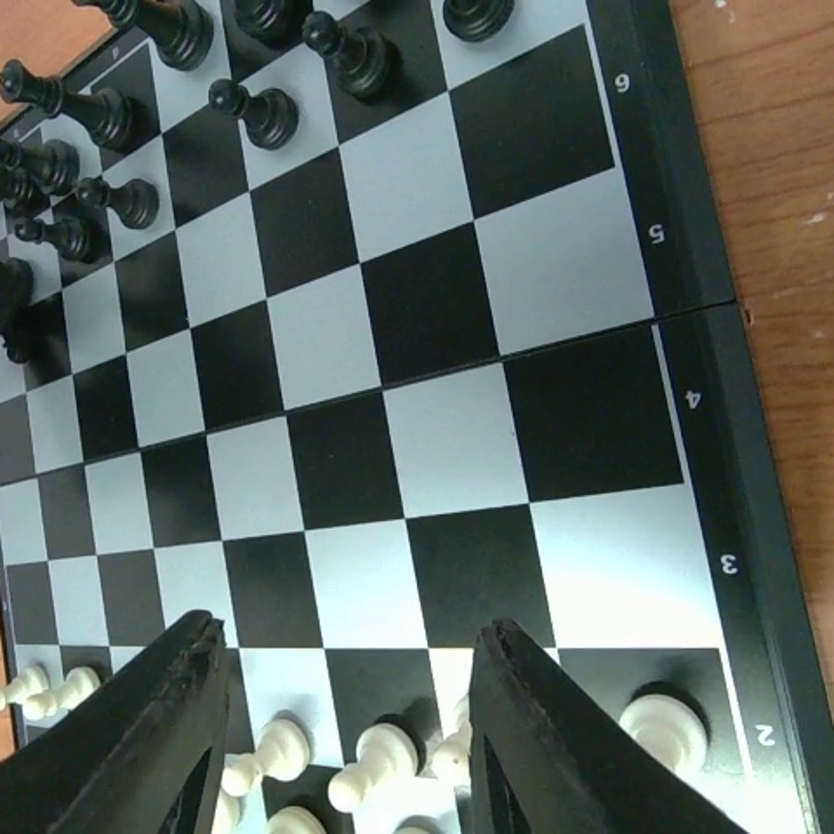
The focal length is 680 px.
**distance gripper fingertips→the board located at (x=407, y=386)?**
Approximately 81 millimeters.

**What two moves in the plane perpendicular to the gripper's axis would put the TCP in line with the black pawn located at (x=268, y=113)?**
Left 24 millimeters, up 60 millimeters.

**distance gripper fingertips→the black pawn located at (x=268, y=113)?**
Approximately 140 millimeters.

